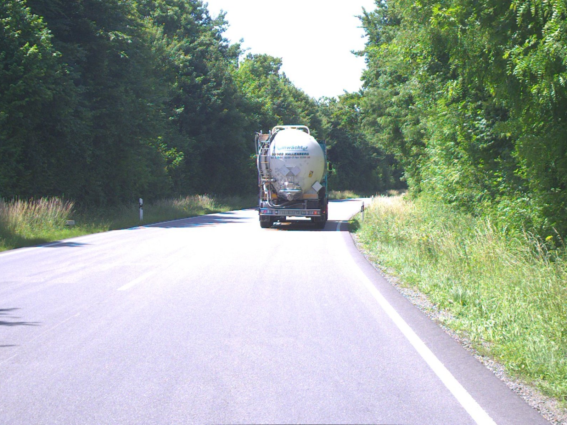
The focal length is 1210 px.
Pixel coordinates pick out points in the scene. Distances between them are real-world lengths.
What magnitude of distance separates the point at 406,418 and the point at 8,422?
2645 mm

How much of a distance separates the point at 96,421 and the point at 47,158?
40.4 meters

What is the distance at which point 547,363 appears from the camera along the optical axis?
10694 mm

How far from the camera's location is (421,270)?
22.5m

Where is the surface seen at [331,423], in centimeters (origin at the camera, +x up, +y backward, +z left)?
(-139, -807, -32)

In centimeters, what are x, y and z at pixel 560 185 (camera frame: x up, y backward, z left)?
(54, -2424, -555)

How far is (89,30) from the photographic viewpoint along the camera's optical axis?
5710 centimetres

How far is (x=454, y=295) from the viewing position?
17.6 metres

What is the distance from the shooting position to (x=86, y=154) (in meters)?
49.8

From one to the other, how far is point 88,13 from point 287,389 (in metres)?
49.6

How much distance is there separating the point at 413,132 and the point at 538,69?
54.1 metres

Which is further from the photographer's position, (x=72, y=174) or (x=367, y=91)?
(x=367, y=91)

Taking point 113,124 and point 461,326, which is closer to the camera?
point 461,326

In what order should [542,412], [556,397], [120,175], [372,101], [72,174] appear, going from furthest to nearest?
1. [372,101]
2. [120,175]
3. [72,174]
4. [556,397]
5. [542,412]

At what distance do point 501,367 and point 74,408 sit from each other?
4.18 metres

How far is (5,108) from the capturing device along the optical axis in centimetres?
4270

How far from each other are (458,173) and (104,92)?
19154 mm

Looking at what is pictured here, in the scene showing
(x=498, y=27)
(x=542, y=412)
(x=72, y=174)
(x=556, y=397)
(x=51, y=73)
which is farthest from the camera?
(x=72, y=174)

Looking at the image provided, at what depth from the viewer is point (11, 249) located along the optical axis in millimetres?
28519

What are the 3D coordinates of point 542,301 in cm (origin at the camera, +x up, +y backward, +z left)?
(-100, -1367, -292)

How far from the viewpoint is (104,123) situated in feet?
179

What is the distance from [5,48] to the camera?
145 ft

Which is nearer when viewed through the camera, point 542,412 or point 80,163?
point 542,412
